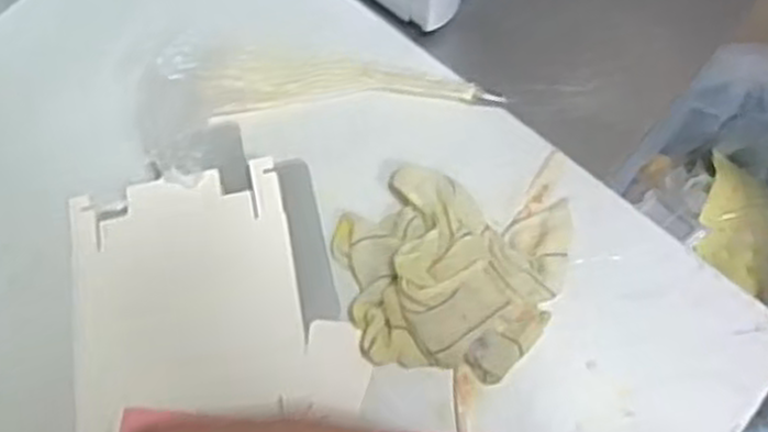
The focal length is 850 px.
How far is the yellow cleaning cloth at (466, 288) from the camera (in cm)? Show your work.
Edges: (332, 256), (568, 256)
Physical size ≈ 18.4 cm
Size in pixels = 568 − 332 = 236 px
Distance from the camera = focal length × physical size / size in pixels = 850 × 18.4 / 236 = 66.3 cm
